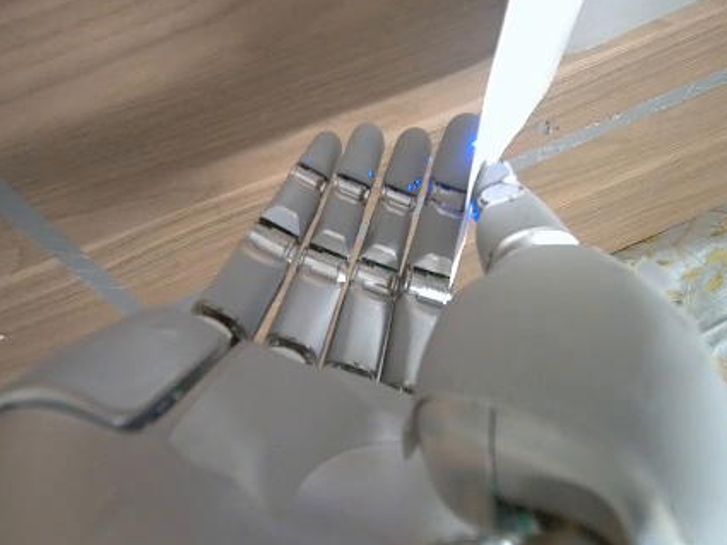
Let me know the depth of pixel [570, 158].
(A) 41cm
(B) 28cm
A

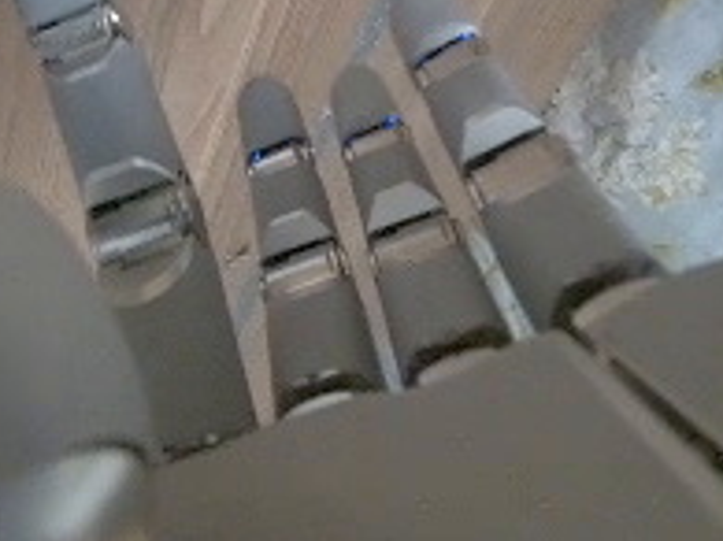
Let me know the depth of pixel [298, 61].
(A) 51cm
(B) 33cm
B

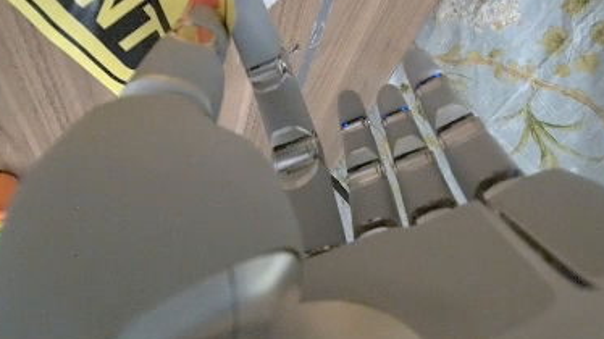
Let me know the depth of pixel [364, 57].
(A) 81cm
(B) 50cm
B

